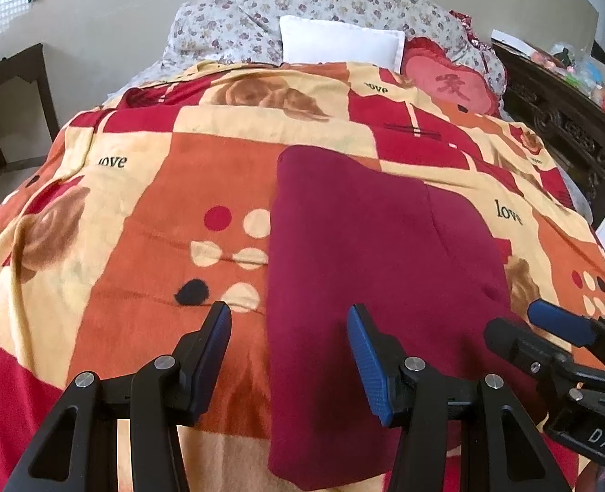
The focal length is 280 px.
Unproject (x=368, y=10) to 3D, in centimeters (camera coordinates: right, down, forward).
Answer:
(23.5, -79.0, 68.8)

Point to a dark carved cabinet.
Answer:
[566,123]

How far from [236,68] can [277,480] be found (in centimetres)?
59.4

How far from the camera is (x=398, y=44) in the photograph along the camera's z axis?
2.342ft

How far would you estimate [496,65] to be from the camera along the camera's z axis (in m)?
0.789

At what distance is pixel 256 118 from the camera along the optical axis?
0.322m

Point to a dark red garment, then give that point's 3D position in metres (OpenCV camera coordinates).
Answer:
(364, 274), at (0.040, 0.018, 0.176)

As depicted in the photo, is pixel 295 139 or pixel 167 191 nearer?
pixel 167 191

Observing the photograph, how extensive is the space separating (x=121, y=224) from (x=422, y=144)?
0.364 m

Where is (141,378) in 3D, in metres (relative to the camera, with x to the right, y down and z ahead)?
(-0.044, 0.037, 0.063)

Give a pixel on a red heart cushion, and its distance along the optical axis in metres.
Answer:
(451, 81), 0.731 metres

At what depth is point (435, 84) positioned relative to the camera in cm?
73.4

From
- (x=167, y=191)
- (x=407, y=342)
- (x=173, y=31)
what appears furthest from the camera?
(x=173, y=31)

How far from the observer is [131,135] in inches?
11.90

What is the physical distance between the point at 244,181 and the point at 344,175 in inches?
4.45

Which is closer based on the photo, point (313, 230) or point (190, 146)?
point (313, 230)

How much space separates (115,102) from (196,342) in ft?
1.798

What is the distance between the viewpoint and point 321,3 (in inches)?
26.47

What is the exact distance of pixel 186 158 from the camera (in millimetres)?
300

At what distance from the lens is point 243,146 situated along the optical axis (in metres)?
0.311
